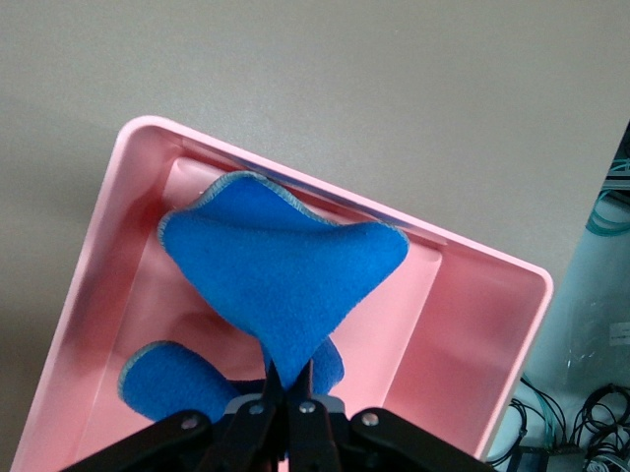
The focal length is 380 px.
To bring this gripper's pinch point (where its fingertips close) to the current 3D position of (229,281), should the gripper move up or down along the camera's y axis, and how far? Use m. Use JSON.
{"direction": "up", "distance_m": 0.041}

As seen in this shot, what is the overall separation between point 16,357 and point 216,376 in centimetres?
17.1

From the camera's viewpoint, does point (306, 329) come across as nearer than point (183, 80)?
Yes

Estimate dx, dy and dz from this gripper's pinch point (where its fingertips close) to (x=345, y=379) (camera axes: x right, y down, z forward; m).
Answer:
(0.034, 0.057, 0.151)

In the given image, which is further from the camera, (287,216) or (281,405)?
(287,216)

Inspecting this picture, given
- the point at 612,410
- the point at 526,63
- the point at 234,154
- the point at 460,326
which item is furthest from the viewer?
the point at 612,410

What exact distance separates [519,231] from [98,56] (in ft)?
1.136

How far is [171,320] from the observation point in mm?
273

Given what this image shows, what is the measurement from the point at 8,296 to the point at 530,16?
43.5 centimetres

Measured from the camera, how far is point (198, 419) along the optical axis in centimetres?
11.0

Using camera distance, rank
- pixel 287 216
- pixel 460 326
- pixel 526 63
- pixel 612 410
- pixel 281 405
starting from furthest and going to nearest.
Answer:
pixel 612 410 → pixel 526 63 → pixel 460 326 → pixel 287 216 → pixel 281 405

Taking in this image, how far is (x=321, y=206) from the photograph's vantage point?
277 millimetres

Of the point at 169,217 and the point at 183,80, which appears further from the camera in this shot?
the point at 183,80

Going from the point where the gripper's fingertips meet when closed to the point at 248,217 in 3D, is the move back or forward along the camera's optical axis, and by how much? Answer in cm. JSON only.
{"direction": "forward", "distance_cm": 3.5}

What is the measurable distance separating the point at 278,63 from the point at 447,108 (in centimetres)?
13.6

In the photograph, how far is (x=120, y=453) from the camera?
0.096 meters

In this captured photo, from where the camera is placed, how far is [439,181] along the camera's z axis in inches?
12.09

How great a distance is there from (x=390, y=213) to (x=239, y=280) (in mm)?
81

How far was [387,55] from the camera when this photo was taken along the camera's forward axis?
0.921 ft

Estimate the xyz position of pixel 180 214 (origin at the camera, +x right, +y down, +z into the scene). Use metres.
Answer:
(-0.068, -0.011, 0.189)

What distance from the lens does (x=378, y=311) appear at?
312mm

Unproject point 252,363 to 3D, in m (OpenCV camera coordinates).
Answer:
(-0.050, 0.097, 0.294)

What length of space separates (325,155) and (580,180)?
0.237 m

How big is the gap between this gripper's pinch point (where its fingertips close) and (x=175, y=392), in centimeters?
5.6

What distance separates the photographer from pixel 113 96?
24.3 centimetres

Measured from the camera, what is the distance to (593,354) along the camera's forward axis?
4.192 feet

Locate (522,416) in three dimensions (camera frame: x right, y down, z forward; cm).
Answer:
(67.8, 59.3, 124.8)
